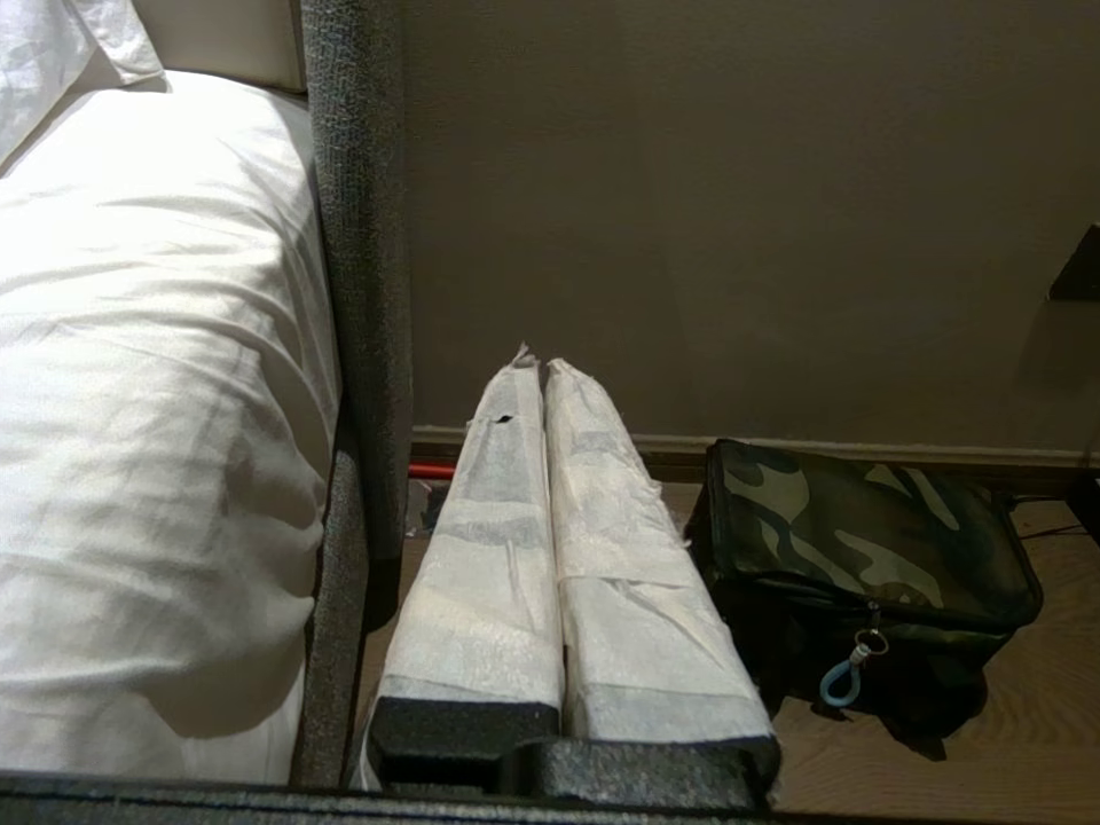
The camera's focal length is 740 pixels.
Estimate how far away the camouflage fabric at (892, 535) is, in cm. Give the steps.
Physical size: about 31.4 cm
Edges: (719, 506), (1026, 559)
Size in pixels = sqrt((1026 - 719)^2 + (559 - 506)^2) = 312 px
Depth = focal length * physical size / size in pixels = 740 * 31.4 / 312 = 74.5 cm
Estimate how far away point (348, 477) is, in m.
0.638
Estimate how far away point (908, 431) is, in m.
1.003
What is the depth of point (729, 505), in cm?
79.9
